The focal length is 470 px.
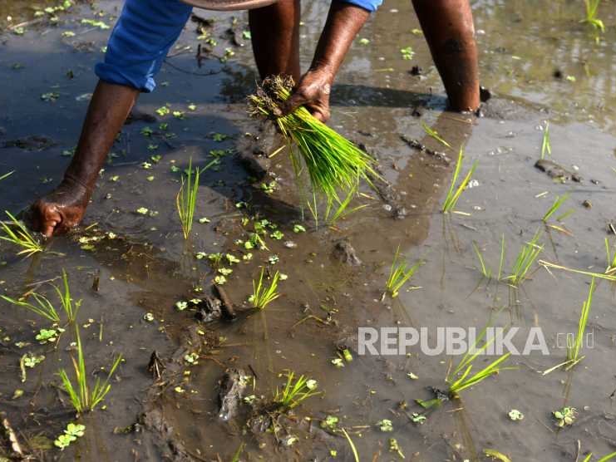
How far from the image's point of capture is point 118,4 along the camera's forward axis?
4577mm

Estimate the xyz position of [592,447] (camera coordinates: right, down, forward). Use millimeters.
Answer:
(971, 740, 1609)

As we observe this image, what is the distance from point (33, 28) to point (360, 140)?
3.07m

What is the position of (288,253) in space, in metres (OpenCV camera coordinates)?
(-0.10, 0.11, 2.31)

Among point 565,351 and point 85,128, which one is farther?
point 85,128

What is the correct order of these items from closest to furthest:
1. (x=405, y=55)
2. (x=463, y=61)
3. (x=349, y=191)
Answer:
(x=349, y=191) < (x=463, y=61) < (x=405, y=55)

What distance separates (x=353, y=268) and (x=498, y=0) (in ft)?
14.3

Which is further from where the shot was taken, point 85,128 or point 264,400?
point 85,128

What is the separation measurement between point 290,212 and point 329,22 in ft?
3.31

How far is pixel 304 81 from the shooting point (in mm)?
2324

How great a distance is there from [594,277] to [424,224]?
32.8 inches

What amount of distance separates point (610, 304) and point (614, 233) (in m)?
0.55

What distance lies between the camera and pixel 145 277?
6.98ft

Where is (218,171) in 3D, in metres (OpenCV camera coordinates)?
(-0.53, -0.35, 2.78)

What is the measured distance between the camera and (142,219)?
95.2 inches

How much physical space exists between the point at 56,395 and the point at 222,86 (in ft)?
8.31

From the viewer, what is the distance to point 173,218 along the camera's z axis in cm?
244

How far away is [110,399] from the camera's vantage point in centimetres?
165

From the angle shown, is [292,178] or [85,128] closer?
[85,128]

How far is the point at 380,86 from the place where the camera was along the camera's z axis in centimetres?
373

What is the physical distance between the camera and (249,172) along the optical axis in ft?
9.11

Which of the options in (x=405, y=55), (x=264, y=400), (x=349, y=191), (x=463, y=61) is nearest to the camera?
(x=264, y=400)

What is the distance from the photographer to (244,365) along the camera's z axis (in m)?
1.80
